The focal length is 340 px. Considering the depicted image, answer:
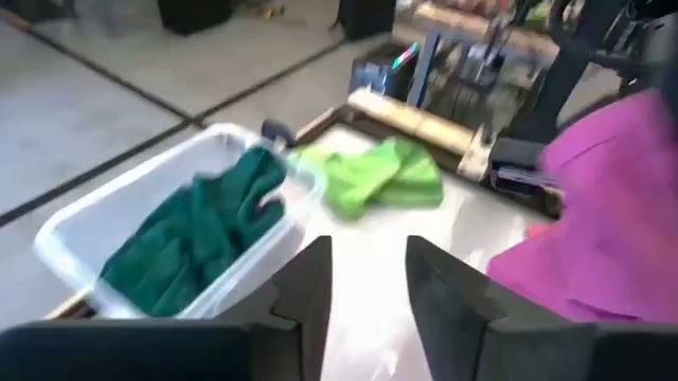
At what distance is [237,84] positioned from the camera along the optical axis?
2656 mm

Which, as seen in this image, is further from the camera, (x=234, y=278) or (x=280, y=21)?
(x=280, y=21)

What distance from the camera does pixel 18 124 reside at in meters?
2.036

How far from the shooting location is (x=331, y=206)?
1.961 feet

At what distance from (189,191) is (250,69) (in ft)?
8.843

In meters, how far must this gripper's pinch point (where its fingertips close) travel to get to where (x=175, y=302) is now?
0.290

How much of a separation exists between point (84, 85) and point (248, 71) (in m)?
1.165

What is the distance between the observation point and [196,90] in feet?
8.296

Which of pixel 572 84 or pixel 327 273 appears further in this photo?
pixel 572 84

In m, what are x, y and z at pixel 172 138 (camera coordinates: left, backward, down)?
(1.045, -2.105, -0.342)

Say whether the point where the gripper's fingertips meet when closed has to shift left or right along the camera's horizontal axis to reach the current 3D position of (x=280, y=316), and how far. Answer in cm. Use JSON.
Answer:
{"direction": "left", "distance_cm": 2.1}

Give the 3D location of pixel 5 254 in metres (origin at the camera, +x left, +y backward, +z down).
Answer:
(1.413, -1.430, 0.257)

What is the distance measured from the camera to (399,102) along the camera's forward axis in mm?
1996

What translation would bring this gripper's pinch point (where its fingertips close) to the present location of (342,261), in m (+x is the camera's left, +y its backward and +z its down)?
(0.008, -0.412, 0.085)

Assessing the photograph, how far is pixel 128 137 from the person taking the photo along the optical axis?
206.7 centimetres

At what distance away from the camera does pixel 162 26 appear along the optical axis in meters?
3.256

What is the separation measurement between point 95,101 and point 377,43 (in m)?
2.535

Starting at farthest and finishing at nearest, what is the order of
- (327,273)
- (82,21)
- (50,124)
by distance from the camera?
(82,21), (50,124), (327,273)

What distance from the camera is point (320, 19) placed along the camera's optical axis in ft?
12.563

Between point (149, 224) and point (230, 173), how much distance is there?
113 mm

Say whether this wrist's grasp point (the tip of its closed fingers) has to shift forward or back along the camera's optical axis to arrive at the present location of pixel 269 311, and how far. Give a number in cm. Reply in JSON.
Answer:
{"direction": "back", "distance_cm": 5.0}

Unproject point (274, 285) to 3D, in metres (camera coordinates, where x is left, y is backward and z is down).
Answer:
(0.014, -0.071, 0.019)

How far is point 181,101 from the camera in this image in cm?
240.4

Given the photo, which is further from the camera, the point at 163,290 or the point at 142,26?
the point at 142,26

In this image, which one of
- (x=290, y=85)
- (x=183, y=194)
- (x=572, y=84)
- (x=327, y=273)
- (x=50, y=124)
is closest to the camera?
(x=327, y=273)

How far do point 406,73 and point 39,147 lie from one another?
6.928 ft

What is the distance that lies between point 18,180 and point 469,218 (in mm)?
2183
